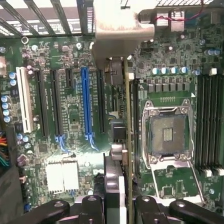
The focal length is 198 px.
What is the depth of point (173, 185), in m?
0.30
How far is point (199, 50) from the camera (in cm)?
27.2
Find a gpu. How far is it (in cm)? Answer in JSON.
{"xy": [115, 175], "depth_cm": 12.4}
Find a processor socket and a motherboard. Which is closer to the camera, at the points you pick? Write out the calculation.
Processor socket: at (168, 132), depth ~ 28.8 cm
Motherboard: at (70, 75), depth ~ 25.6 cm
Compare the depths: 25.6 < 28.8
Closer: motherboard
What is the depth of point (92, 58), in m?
0.26
